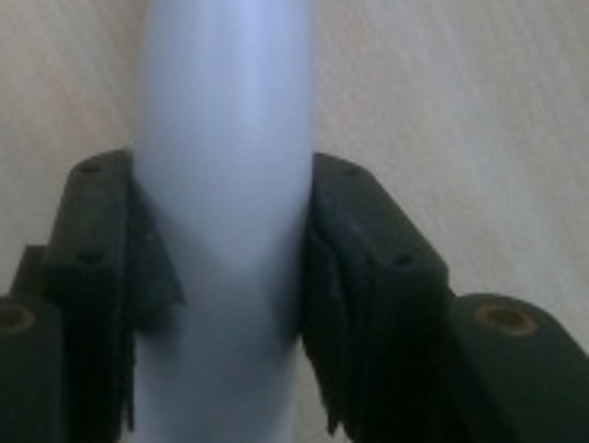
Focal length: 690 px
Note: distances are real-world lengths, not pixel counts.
straight-line distance the spot at (151, 208) to the spot at (198, 39) ... 22 mm
the spot at (202, 339) depth value ... 89 mm
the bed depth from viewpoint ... no bed visible
